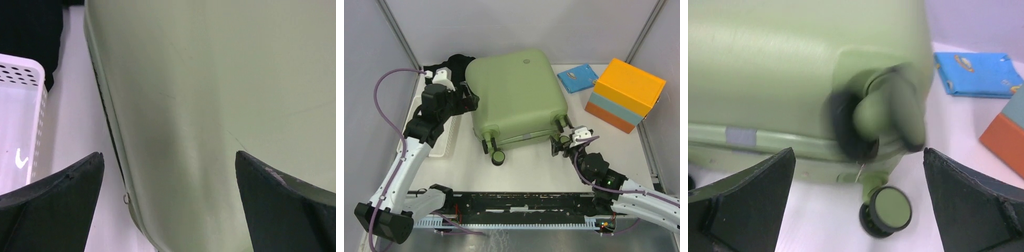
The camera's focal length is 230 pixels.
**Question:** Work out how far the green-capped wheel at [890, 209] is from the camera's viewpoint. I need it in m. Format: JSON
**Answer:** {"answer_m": 0.263}

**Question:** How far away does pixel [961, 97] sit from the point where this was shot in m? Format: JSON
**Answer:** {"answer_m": 0.471}

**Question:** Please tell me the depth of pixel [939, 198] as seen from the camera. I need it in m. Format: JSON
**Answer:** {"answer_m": 0.117}

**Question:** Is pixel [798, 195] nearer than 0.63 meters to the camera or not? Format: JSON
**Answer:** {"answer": true}

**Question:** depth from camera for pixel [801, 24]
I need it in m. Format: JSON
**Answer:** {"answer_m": 0.181}

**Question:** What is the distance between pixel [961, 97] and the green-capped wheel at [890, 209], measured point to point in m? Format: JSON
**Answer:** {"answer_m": 0.318}

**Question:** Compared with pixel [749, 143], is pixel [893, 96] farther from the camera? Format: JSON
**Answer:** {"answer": false}

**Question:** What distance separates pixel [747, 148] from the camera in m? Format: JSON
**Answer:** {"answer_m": 0.237}

